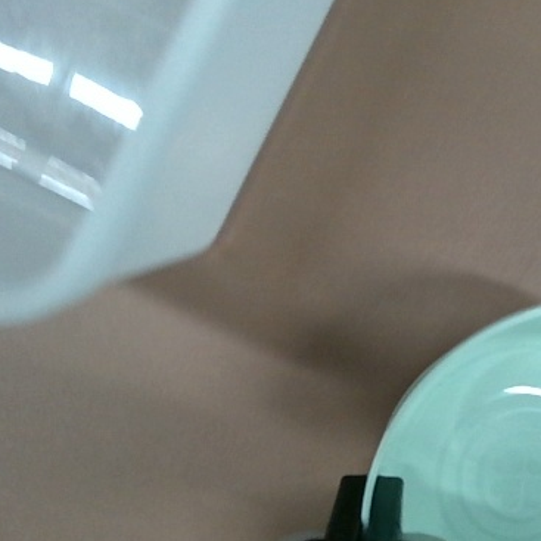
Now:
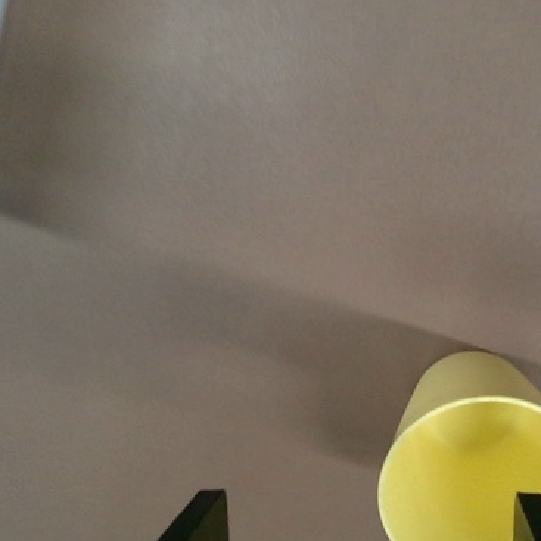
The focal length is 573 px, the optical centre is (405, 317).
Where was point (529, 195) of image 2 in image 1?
out of view
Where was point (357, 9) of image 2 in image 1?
out of view
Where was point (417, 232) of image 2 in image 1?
out of view
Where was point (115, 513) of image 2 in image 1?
out of view
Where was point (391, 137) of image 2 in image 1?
out of view
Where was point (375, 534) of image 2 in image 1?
out of view
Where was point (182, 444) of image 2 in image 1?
out of view
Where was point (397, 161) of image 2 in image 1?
out of view
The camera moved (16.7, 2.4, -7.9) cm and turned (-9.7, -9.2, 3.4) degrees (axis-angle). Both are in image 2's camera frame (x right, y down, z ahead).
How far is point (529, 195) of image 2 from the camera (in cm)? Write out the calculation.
Same point in image 1: out of view, so can't triangulate
Estimated depth ≈ 24.7 cm
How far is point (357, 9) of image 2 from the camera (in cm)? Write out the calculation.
Same point in image 1: out of view, so can't triangulate
Estimated depth ≈ 23.3 cm
